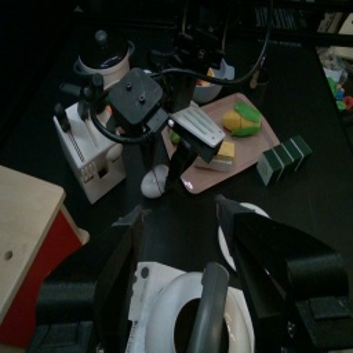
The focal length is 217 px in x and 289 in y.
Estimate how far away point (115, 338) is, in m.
0.098
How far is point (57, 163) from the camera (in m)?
0.430
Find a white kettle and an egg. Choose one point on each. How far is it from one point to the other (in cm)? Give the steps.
White kettle: at (186, 314), depth ≈ 19.9 cm
Egg: at (155, 182), depth ≈ 36.6 cm
Gap across the image ≈ 10.1 cm
Depth gap = 36.6 − 19.9 = 16.7 cm
Distance = √(gap across the image² + depth gap²) = √(10.1² + 16.7²) = 19.5 cm
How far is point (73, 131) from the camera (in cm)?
29.9
